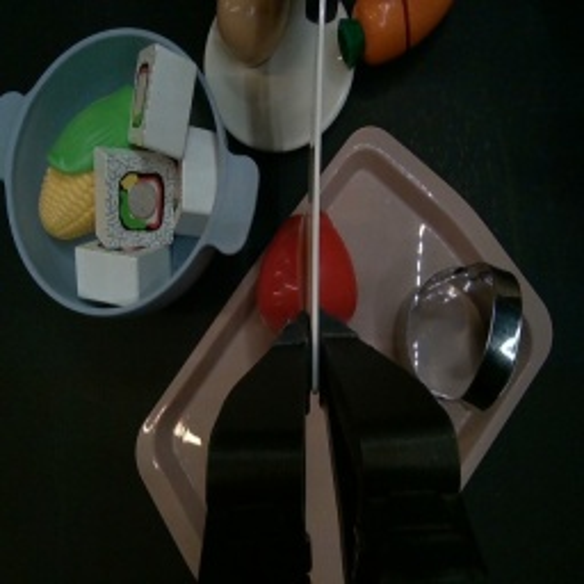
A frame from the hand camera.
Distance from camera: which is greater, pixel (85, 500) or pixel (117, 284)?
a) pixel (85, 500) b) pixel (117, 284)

a

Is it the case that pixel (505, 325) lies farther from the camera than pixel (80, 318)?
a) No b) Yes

a

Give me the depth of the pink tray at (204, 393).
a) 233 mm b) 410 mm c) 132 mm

a

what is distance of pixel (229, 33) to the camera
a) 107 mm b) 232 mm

b

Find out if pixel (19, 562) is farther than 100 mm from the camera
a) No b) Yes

b

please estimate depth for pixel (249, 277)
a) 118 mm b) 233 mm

b

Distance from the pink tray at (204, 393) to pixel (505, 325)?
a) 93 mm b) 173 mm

b

